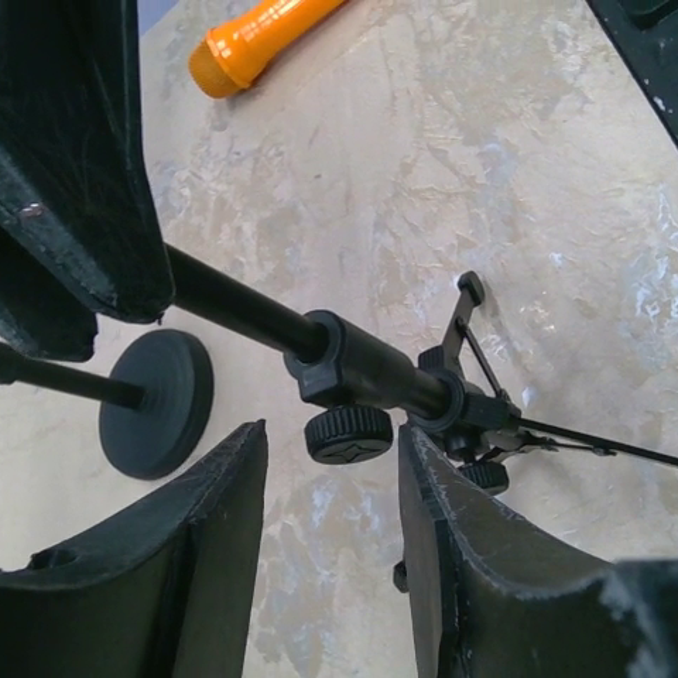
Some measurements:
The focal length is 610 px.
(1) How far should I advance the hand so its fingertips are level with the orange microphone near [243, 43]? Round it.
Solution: approximately 0.39 metres
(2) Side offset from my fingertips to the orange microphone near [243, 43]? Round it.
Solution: left: 0.08 metres
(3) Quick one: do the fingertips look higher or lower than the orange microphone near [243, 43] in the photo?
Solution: lower
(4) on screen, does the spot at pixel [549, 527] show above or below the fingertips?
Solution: below
